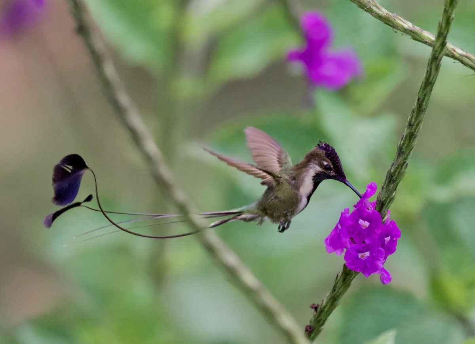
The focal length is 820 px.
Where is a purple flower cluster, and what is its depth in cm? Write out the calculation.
Position in the image: (364, 237)
Endpoints: (368, 184), (381, 282)
Size in pixels = √((381 − 368)² + (282 − 184)²) = 99 px
Physical size ≈ 3.6 cm
Depth = focal length × physical size ÷ size in pixels = 820 × 3.6 ÷ 99 = 29.8 cm
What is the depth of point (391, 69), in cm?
55.1
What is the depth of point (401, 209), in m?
0.529
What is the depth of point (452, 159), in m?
0.528
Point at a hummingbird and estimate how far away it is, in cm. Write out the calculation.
Position in the image: (264, 166)
Endpoints: (53, 197), (345, 176)
Size in pixels = √((345 − 53)² + (197 − 176)²) = 293 px
Physical size ≈ 12.4 cm
Depth = focal length × physical size ÷ size in pixels = 820 × 12.4 ÷ 293 = 34.7 cm
